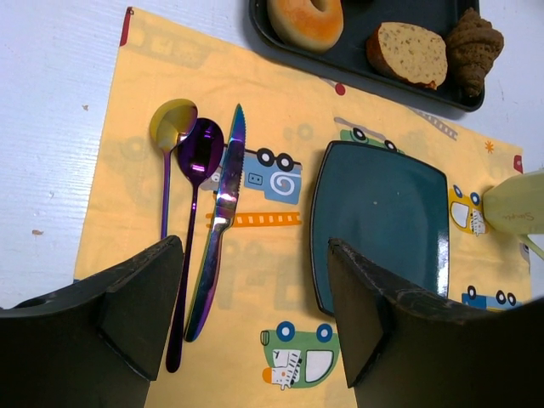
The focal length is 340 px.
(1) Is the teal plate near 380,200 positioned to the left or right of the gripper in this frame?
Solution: right
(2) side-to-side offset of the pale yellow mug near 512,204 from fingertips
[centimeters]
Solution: right by 30.5 centimeters
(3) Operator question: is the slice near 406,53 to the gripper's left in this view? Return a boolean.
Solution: false
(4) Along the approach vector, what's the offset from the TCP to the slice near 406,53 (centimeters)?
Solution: 30.9 centimeters
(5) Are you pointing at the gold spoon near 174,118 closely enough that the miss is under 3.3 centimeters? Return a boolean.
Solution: false
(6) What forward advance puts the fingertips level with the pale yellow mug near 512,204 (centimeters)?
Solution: 17.7 centimeters
